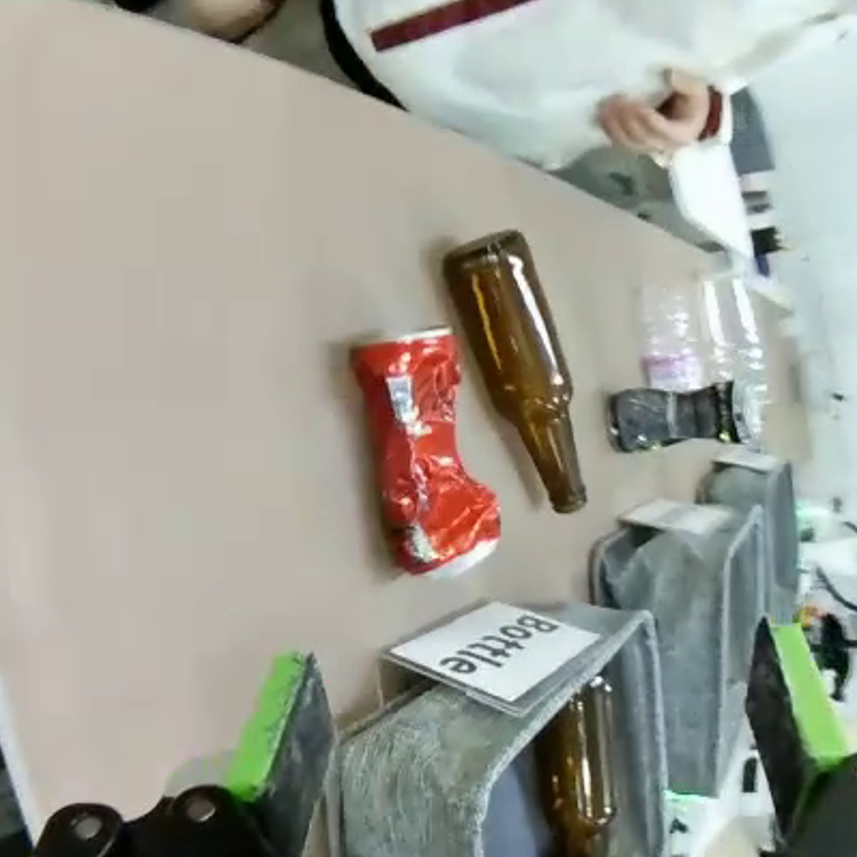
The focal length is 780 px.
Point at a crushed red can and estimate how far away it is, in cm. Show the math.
Pixel: (443, 518)
Endpoints: (395, 337), (456, 572)
Size in pixels = sqrt((456 - 395)^2 + (572 - 337)^2) = 243 px
Actual size ≈ 11.9 cm
Distance = focal length * actual size / size in pixels = 780 * 11.9 / 243 = 38.2 cm
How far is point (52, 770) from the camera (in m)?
0.23
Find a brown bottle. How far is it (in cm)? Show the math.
Pixel: (490, 271)
Endpoints: (489, 387), (564, 362)
Size in pixels = sqrt((564 - 489)^2 + (387 - 362)^2) = 79 px
Actual size ≈ 5.0 cm
Distance = focal length * actual size / size in pixels = 780 * 5.0 / 79 = 49.4 cm
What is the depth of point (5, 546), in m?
0.23
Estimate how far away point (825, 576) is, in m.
1.99
